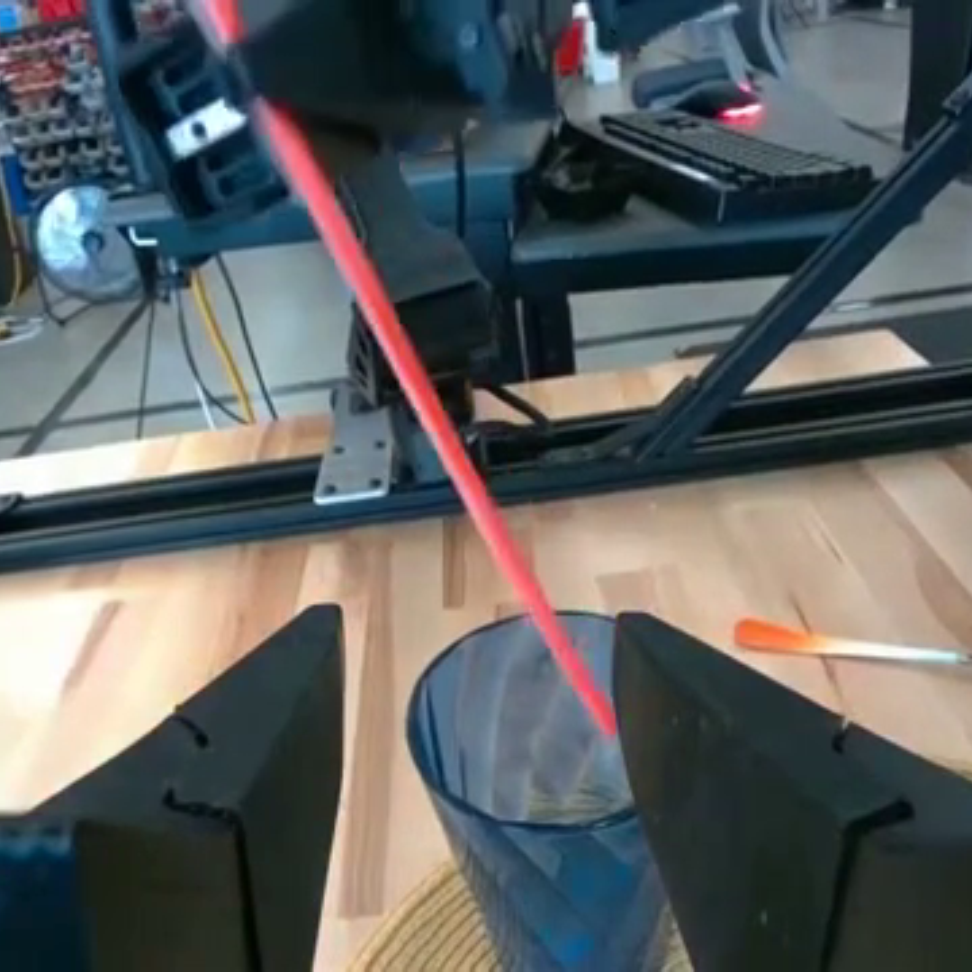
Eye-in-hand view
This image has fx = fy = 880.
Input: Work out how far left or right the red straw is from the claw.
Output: 3.6 cm left
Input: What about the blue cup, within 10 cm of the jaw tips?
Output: nope
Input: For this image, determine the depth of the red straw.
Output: approx. 20.0 cm
